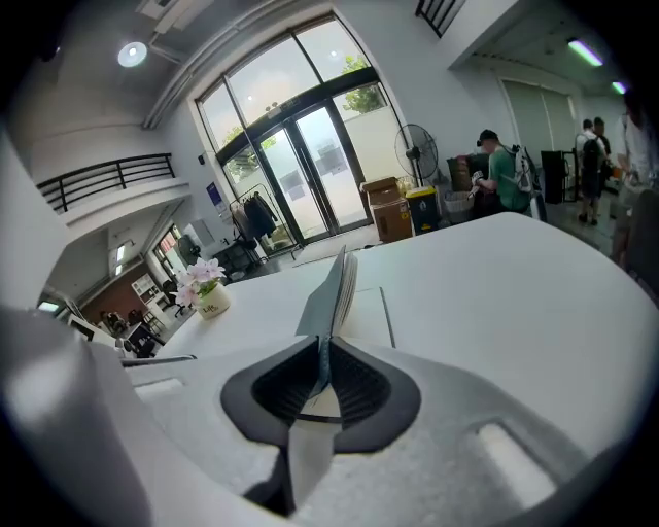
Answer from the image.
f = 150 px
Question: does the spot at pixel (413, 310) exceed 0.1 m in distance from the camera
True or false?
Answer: true

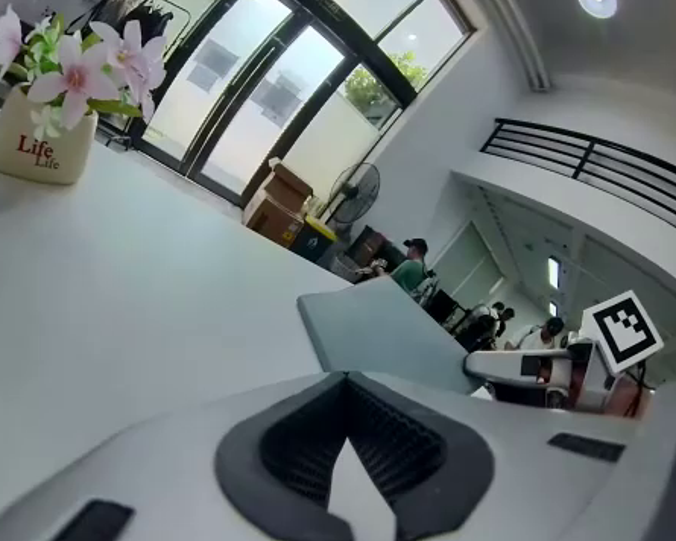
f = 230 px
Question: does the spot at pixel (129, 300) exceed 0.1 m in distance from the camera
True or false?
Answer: true

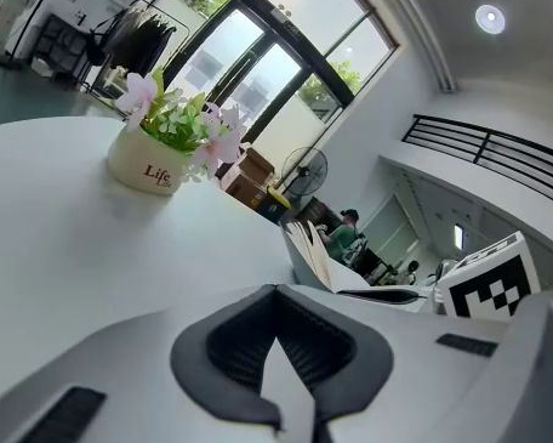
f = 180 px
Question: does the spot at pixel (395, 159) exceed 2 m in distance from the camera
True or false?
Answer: true

